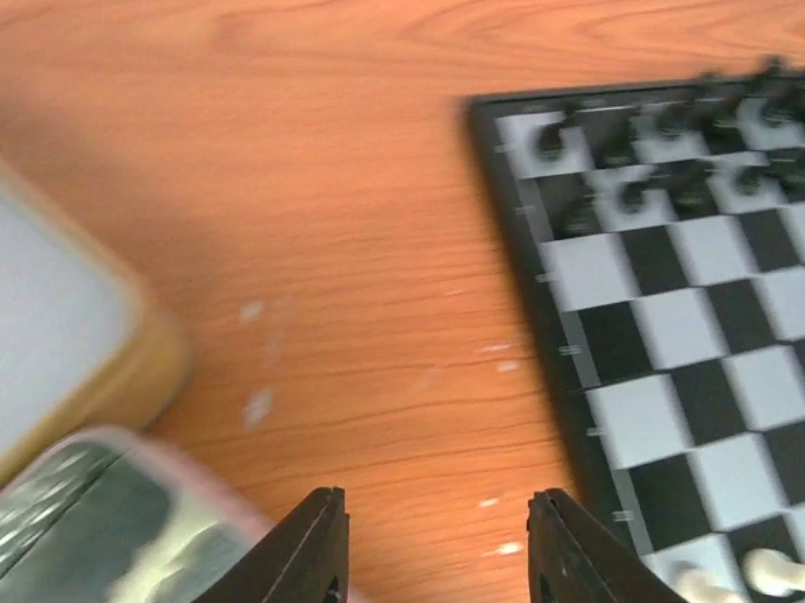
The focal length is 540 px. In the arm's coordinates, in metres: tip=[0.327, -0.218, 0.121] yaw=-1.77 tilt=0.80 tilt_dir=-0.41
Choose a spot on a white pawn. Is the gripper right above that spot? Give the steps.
White pawn: pixel (771, 573)
Spot straight below the gripper: (379, 521)
Error right in the image ≈ 0.145 m
Error up in the image ≈ -0.020 m
Image right, in the arm's axes = (cos(yaw), sin(yaw)) = (cos(-1.77), sin(-1.77)) = (-0.198, -0.980)
Image up, in the arm's axes = (-sin(yaw), cos(yaw)) = (0.980, -0.198)
Move = error right * image right + error up * image up = 0.145 * (-0.198, -0.980) + (-0.020) * (0.980, -0.198) = (-0.048, -0.138) m
New position = tip + move = (0.327, -0.218) + (-0.048, -0.138) = (0.279, -0.356) m
Distance to move = sqrt((-0.048)^2 + (-0.138)^2) = 0.146 m
Lined up (within 0.02 m)? 0.146 >= 0.02, so no
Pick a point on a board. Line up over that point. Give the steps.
Board: pixel (701, 328)
Spot straight below the gripper: (379, 521)
Error right in the image ≈ 0.133 m
Error up in the image ≈ 0.077 m
Image right, in the arm's axes = (cos(yaw), sin(yaw)) = (cos(-1.77), sin(-1.77)) = (-0.198, -0.980)
Image up, in the arm's axes = (-sin(yaw), cos(yaw)) = (0.980, -0.198)
Move = error right * image right + error up * image up = 0.133 * (-0.198, -0.980) + 0.077 * (0.980, -0.198) = (0.049, -0.146) m
New position = tip + move = (0.327, -0.218) + (0.049, -0.146) = (0.376, -0.364) m
Distance to move = sqrt(0.049^2 + (-0.146)^2) = 0.154 m
Lined up before the move (within 0.02 m)? 0.154 >= 0.02, so no
